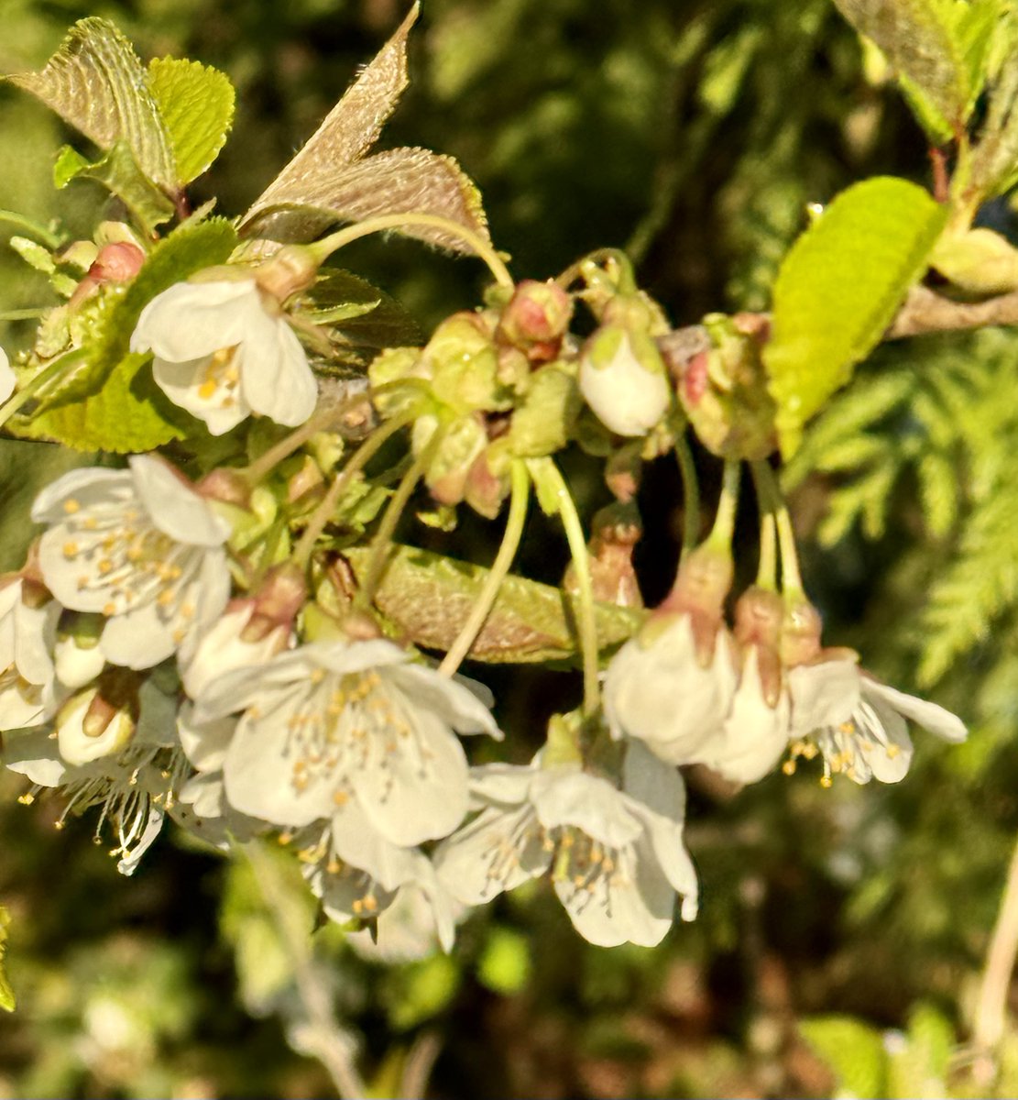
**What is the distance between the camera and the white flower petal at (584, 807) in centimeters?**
16.6 centimetres

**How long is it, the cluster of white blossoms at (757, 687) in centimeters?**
2.9 centimetres

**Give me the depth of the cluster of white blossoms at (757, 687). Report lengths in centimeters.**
16.3 centimetres

